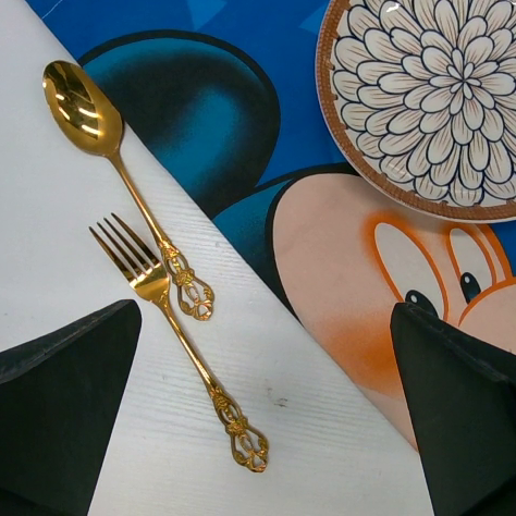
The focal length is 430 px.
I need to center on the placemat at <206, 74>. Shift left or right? left
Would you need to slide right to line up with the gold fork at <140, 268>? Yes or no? no
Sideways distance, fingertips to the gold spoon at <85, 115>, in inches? left 5.1 inches
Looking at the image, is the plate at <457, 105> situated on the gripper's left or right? right
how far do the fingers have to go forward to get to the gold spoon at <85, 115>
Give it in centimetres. 17.8 centimetres
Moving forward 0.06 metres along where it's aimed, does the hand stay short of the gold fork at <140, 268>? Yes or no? yes
